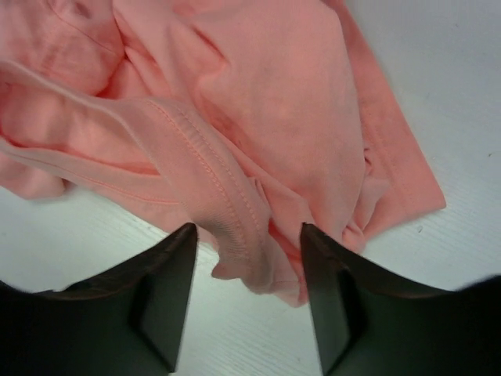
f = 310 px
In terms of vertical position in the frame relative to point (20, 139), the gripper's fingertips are further down.
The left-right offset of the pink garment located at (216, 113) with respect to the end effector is 1.8 cm left.
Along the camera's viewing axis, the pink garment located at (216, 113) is 17.0 cm out.
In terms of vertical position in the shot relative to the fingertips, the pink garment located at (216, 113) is further up.
